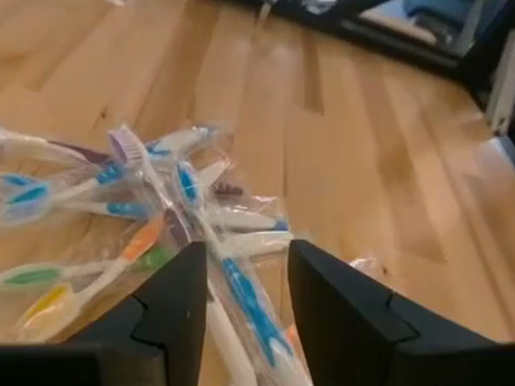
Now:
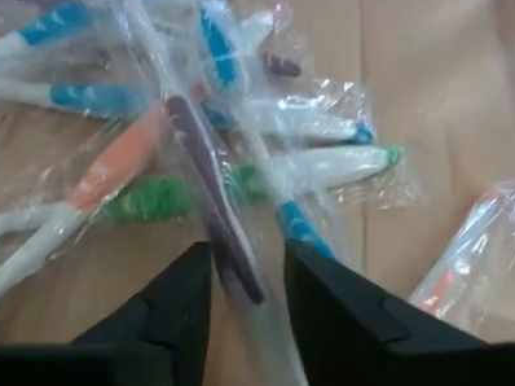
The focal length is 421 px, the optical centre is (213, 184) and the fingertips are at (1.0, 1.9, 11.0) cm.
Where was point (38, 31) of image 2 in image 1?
[103, 177]
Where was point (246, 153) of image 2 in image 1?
[204, 236]
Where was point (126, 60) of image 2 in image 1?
[142, 192]
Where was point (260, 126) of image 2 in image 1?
[210, 221]
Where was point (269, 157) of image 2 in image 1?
[216, 237]
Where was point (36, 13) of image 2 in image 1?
[102, 169]
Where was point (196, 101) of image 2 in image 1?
[179, 210]
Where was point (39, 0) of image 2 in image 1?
[103, 162]
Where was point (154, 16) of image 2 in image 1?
[159, 167]
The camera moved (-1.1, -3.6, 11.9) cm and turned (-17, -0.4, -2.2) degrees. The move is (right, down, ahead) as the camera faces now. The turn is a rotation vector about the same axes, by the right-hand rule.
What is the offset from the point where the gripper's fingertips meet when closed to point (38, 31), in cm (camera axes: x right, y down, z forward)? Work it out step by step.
Match in image 1: (103, 177)
Lens distortion: small
Without the rotation = (103, 177) rotated by (17, 0.4, 2.2) degrees = (103, 43)
Shift in x = 103 - 38 = 65 px
Pixels from centre = 103 - 213 = -110 px
Depth = (focal length * move right - pixels from centre * move ahead) / shift = (421 * (-1.1) - (-110) * 11.9) / 65 = (-463.1 - (-1309)) / 65 = 845.9 / 65 = 13.0 cm
Right of the camera = (x - centre x) * depth / focal length = (38 - 213) * 13.0 / 421 = -5.4 cm
Down from the camera = (y - centre y) * depth / focal length = (31 - 184) * 13.0 / 421 = -4.7 cm
From the fingertips = (right, down, depth) - fingertips = (-5.4, -4.7, 13.0) - (1.0, 1.9, 11.0) = (-6.4, -6.6, 2.0) cm
Would closing now pinch that exact spot? no
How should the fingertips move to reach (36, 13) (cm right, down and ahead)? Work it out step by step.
Match in image 1: (102, 169)
Lens distortion: small
Without the rotation = (102, 169) rotated by (17, 0.4, 2.2) degrees = (102, 34)
Shift in x = 102 - 36 = 66 px
Pixels from centre = 102 - 213 = -111 px
Depth = (focal length * move right - pixels from centre * move ahead) / shift = (421 * (-1.1) - (-111) * 11.9) / 66 = (-463.1 - (-1320.9)) / 66 = 857.8 / 66 = 13.0 cm
Right of the camera = (x - centre x) * depth / focal length = (36 - 213) * 13.0 / 421 = -5.5 cm
Down from the camera = (y - centre y) * depth / focal length = (13 - 184) * 13.0 / 421 = -5.3 cm
From the fingertips = (right, down, depth) - fingertips = (-5.5, -5.3, 13.0) - (1.0, 1.9, 11.0) = (-6.5, -7.2, 2.0) cm
Would closing now pinch that exact spot? no
